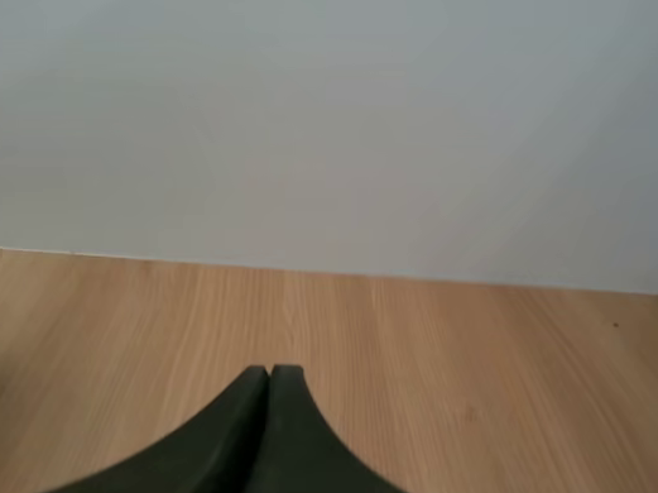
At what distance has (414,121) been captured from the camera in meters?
0.41

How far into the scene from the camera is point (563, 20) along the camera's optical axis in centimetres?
36.7

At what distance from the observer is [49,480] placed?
278 millimetres

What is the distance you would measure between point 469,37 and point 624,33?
121 millimetres

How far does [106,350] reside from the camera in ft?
1.20

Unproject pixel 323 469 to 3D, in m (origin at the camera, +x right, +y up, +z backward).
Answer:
(-0.001, -0.031, -0.068)

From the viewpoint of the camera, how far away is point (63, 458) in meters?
0.29

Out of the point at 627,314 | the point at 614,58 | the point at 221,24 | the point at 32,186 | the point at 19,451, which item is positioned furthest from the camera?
the point at 627,314

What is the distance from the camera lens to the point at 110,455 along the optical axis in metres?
0.29

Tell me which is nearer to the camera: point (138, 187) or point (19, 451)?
point (19, 451)

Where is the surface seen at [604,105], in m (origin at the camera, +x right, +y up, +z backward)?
(0.228, 0.117, -0.404)

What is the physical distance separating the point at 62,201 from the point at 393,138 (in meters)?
0.30

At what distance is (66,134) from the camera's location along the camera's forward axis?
1.314 ft

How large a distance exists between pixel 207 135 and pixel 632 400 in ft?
1.33

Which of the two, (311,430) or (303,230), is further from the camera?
(303,230)

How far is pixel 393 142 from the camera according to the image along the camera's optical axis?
41.5cm

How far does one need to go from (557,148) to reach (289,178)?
23.4cm

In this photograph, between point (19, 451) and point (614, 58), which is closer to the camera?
point (19, 451)

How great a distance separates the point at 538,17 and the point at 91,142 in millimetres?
366

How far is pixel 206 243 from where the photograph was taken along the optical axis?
0.46 meters

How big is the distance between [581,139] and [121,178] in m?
0.40

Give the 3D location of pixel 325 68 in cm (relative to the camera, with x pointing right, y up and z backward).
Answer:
(-0.3, 13.7, -38.0)

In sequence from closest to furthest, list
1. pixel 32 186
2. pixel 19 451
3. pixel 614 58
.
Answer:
pixel 19 451
pixel 614 58
pixel 32 186
